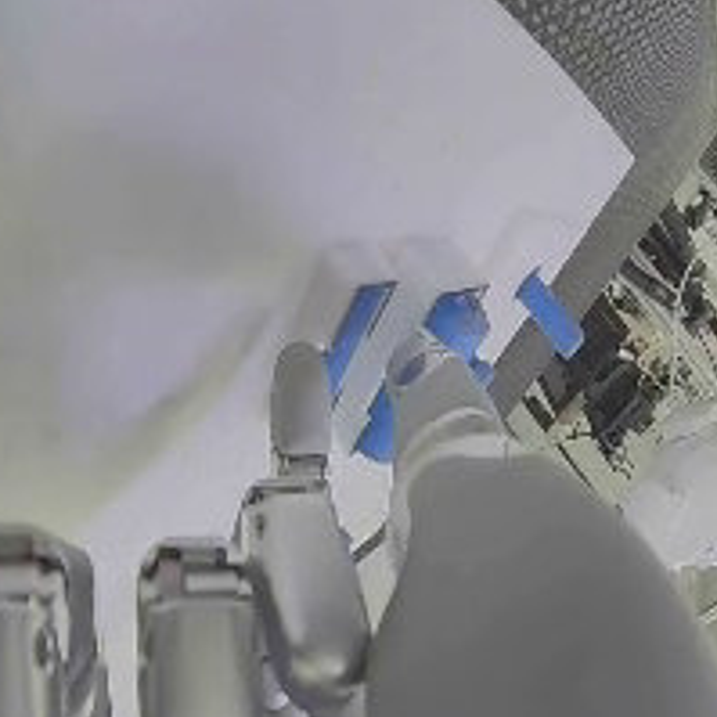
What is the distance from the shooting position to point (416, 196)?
148 millimetres

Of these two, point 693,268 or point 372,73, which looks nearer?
point 372,73

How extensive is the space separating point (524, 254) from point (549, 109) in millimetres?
86

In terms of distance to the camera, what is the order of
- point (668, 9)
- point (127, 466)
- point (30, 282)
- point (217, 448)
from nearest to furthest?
point (30, 282) < point (127, 466) < point (217, 448) < point (668, 9)

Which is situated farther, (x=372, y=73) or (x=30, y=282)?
(x=372, y=73)

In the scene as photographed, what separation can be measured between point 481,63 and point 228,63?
0.257 ft

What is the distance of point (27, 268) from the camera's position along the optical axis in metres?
0.073

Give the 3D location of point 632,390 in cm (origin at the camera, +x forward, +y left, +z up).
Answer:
(170.6, -105.1, -6.1)

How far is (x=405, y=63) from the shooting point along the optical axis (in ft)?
0.364

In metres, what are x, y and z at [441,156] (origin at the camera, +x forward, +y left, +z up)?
(0.144, -0.024, 0.049)

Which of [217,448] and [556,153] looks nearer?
[217,448]

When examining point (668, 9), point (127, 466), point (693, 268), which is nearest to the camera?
point (127, 466)

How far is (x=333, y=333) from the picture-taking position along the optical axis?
0.158 meters

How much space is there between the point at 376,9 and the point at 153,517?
0.424ft

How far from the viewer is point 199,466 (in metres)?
0.149

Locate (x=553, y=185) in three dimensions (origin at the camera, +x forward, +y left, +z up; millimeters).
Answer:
(224, -92, 70)

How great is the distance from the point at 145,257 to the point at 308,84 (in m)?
0.042

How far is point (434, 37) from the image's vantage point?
0.367 feet

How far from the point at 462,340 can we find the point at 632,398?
72.47 inches

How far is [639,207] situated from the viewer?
436 millimetres

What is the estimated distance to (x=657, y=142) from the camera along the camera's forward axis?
330 millimetres

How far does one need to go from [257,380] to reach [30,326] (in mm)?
74

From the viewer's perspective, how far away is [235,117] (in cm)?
8.9
